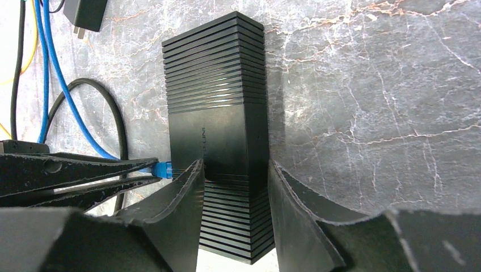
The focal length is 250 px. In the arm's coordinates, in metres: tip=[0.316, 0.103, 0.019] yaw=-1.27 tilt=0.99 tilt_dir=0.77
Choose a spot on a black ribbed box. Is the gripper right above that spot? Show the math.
Black ribbed box: pixel (214, 58)
Where the gripper would land: (237, 164)
Offset right in the picture ≈ -0.009 m
Offset up in the picture ≈ 0.063 m
Picture right, in the arm's axes = (cos(yaw), sin(yaw)) = (cos(-1.27), sin(-1.27)) = (0.296, -0.955)
Picture up, in the arm's axes = (-sin(yaw), cos(yaw)) = (0.955, 0.296)
Move = offset right × picture right + offset up × picture up = -0.009 × (0.296, -0.955) + 0.063 × (0.955, 0.296) = (0.058, 0.027) m
Goal = tip + move = (0.316, 0.103) + (0.058, 0.027) = (0.374, 0.130) m
Distance to move = √(0.058² + 0.027²) = 0.064 m
Lined up (within 0.02 m)? 0.064 ≥ 0.02, so no
